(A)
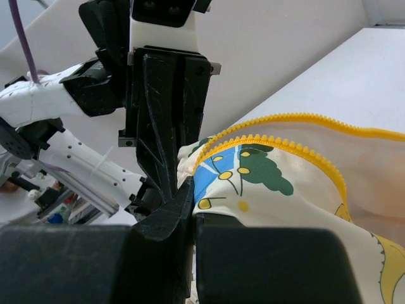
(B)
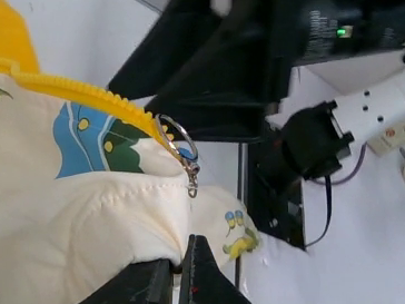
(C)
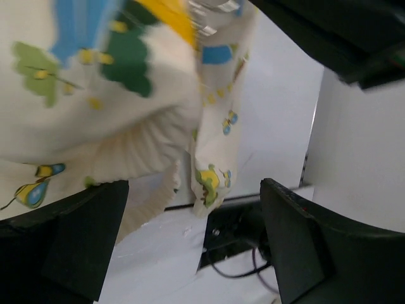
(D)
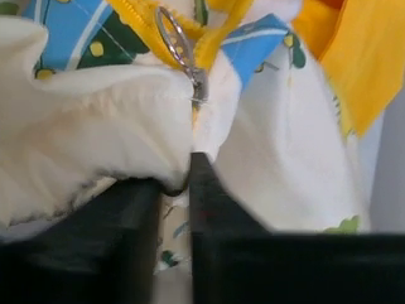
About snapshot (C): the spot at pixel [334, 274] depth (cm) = 6.6
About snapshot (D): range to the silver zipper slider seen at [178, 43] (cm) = 14.8
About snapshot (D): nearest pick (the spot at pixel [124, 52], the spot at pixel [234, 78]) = spot at pixel [124, 52]
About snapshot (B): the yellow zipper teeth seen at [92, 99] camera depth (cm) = 16.3
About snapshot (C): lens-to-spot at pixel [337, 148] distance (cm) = 63.6
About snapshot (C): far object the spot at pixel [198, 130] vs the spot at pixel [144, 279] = spot at pixel [144, 279]
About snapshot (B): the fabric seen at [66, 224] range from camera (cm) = 13.7
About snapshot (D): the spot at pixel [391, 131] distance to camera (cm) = 72.8
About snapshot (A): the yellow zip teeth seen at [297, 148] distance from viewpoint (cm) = 12.3
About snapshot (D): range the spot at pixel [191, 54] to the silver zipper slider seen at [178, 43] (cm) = 0.5
